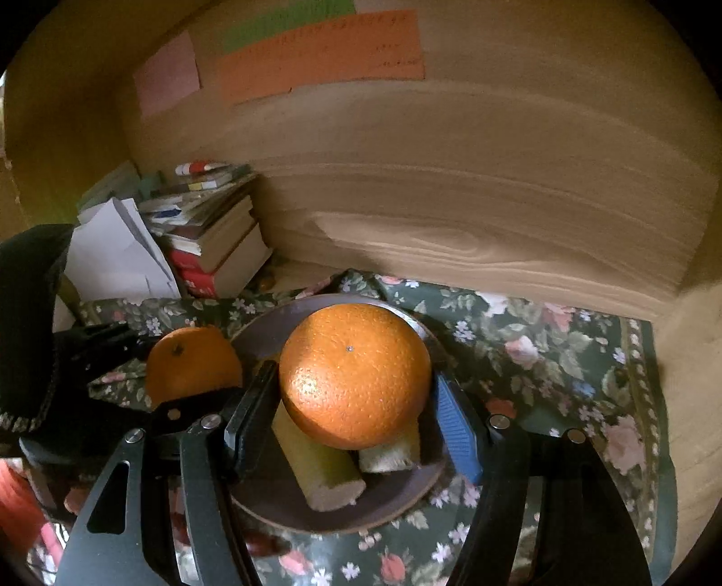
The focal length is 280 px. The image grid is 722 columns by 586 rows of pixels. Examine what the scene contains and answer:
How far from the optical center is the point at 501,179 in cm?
19.0

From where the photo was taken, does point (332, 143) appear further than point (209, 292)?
No

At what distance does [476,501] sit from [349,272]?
0.237 metres

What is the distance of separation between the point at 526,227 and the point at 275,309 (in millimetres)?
240

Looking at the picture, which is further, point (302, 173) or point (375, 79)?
point (302, 173)

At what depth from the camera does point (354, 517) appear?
128 millimetres

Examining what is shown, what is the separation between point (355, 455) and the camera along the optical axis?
150 millimetres

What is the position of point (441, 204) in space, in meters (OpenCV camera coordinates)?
(0.079, -0.084, 0.230)

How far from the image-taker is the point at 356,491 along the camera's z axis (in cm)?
13.7

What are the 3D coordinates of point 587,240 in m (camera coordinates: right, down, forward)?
(0.214, -0.054, 0.184)

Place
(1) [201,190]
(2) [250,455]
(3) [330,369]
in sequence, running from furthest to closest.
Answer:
(1) [201,190] > (3) [330,369] > (2) [250,455]

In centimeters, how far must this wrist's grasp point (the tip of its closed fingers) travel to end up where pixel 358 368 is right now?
3.8

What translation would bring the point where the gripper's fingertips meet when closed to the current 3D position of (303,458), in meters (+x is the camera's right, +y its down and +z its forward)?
(-0.030, 0.056, 0.012)

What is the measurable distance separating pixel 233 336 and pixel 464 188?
9.91 inches

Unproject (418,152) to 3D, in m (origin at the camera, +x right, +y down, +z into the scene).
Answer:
(0.054, -0.122, 0.205)

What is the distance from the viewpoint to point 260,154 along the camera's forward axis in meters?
0.257

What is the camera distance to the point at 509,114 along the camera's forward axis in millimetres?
150

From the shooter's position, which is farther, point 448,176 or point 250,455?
point 448,176

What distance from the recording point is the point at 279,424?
0.163 meters

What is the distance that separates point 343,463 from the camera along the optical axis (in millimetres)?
138

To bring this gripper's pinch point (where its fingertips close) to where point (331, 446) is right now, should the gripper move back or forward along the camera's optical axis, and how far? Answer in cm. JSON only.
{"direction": "back", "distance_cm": 3.3}

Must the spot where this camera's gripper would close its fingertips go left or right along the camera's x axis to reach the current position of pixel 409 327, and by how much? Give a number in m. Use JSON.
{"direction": "right", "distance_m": 0.022}

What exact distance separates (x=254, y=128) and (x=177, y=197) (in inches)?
4.17

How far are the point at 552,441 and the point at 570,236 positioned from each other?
0.211 metres

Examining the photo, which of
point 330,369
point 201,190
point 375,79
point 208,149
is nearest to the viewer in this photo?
point 330,369

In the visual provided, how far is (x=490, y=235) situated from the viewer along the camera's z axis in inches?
9.05
